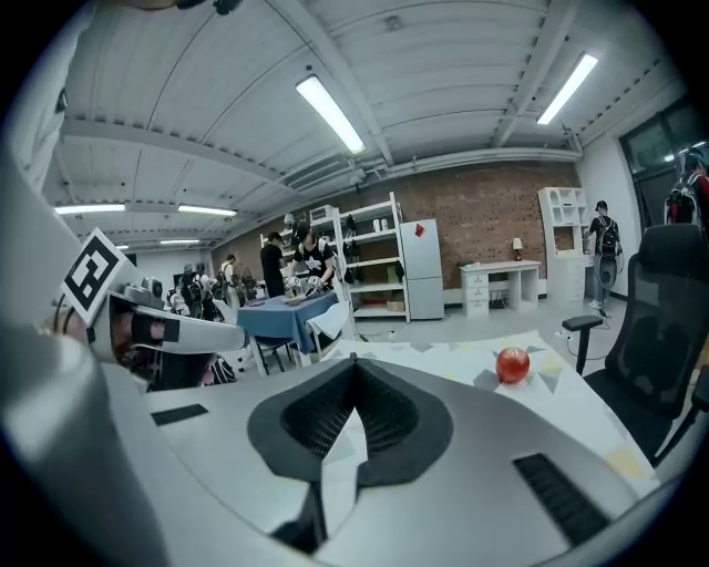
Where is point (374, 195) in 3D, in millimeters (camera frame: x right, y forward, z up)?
(344, 3039, 1593)

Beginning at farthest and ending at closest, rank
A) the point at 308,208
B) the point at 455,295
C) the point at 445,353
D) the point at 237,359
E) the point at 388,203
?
the point at 308,208 > the point at 455,295 > the point at 388,203 > the point at 237,359 > the point at 445,353

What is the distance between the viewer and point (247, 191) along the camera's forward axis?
9.703 ft

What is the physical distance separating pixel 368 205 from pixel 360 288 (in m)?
1.632

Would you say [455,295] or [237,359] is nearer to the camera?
[237,359]

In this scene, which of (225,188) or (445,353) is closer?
(445,353)

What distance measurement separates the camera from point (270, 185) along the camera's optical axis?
2731 millimetres

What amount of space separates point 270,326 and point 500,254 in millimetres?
3340

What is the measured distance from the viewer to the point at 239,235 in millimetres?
4822

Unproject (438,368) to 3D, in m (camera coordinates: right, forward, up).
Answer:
(0.218, 0.395, -0.243)

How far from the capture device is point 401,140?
2135mm

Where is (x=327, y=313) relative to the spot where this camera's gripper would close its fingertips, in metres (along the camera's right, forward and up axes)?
(-0.229, 1.195, -0.232)

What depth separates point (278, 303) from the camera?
142.5cm

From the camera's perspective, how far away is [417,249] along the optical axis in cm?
230.9

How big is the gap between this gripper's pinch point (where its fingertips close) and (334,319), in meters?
1.186

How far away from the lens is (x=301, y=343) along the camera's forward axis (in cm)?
110.6

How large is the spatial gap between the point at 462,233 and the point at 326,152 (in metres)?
2.606

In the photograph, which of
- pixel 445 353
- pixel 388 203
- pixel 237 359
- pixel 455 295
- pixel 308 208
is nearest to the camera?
pixel 445 353

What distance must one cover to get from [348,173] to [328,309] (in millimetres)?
2371

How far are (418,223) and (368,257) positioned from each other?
46.81 inches

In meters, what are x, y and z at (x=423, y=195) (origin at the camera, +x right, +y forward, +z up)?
(1.179, 2.690, 1.464)

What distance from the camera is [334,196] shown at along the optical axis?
11.105 feet

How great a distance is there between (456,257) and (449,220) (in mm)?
639

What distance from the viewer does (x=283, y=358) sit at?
1.864 m

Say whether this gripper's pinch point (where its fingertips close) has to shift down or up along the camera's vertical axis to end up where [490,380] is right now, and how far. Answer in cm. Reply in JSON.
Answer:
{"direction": "down", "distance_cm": 18.7}

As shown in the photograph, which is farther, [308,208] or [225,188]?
[308,208]

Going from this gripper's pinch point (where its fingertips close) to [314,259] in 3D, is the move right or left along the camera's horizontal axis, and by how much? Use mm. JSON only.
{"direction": "left", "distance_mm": 422}
